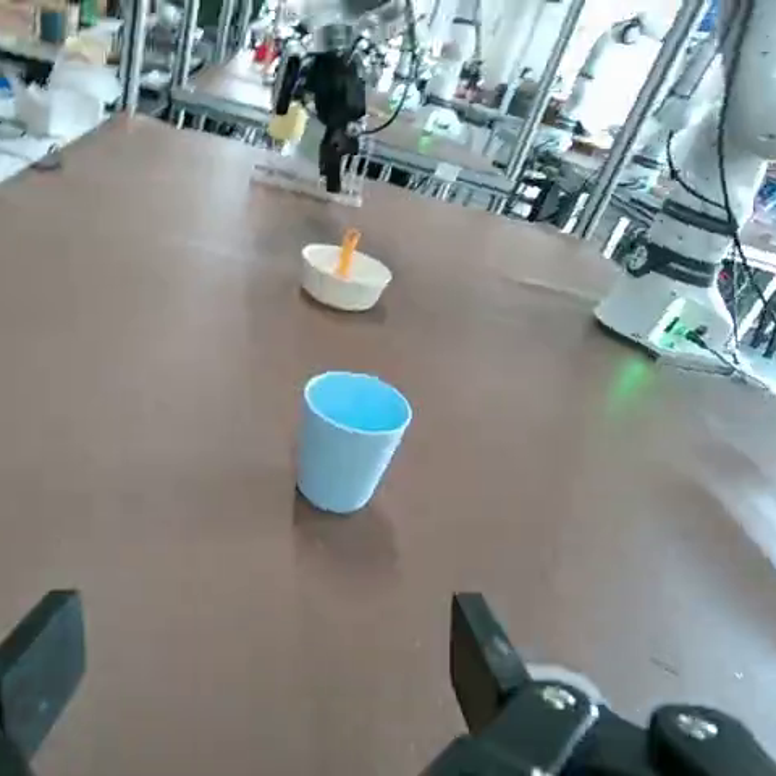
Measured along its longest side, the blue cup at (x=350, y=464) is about 0.102 m.
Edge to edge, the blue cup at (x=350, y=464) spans 0.066 m.
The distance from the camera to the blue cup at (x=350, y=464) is 0.436 m.
